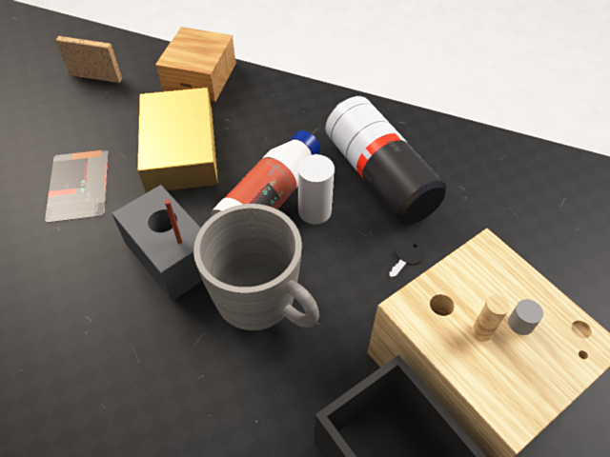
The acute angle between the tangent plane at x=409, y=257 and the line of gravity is 89°.
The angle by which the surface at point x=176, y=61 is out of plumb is 90°.
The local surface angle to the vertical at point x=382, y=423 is 90°.
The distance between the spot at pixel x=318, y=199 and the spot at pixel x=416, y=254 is 4 inches.
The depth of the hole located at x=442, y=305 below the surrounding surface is 1 inch.
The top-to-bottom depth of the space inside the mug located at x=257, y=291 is 3 inches.
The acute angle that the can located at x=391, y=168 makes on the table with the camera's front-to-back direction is 29°.
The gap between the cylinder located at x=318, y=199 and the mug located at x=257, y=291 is 2 inches.
